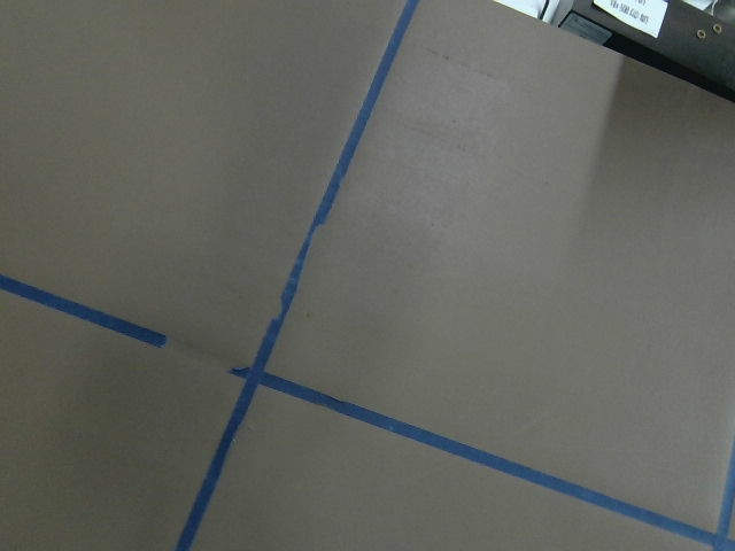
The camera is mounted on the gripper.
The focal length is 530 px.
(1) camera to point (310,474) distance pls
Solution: 39.7 centimeters
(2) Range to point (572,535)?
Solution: 41.6 centimeters
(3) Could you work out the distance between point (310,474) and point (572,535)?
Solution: 21.1 centimeters
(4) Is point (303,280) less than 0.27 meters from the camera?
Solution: no
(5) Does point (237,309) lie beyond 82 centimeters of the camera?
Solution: no
